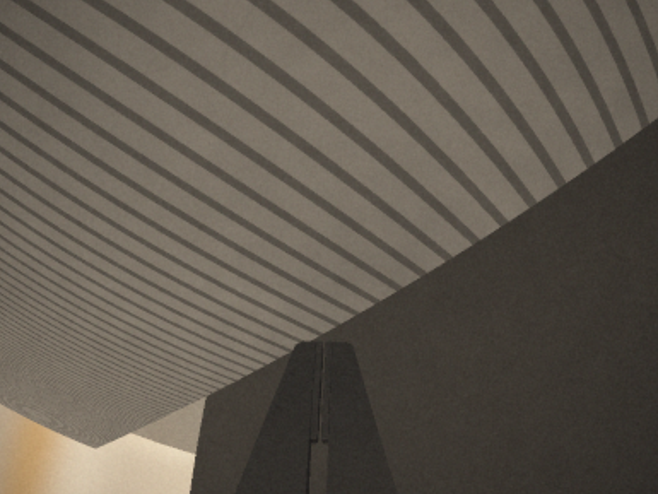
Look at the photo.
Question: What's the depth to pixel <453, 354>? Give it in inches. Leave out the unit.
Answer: 12.9

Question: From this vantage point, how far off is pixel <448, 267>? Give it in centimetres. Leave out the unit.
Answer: 39.2

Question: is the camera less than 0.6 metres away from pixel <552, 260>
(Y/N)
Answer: Y

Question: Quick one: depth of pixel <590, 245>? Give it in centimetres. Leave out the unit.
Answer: 26.2

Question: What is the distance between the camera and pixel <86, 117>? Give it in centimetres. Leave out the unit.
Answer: 7.9

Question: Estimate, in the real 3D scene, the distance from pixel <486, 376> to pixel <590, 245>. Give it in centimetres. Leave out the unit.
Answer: 14.7

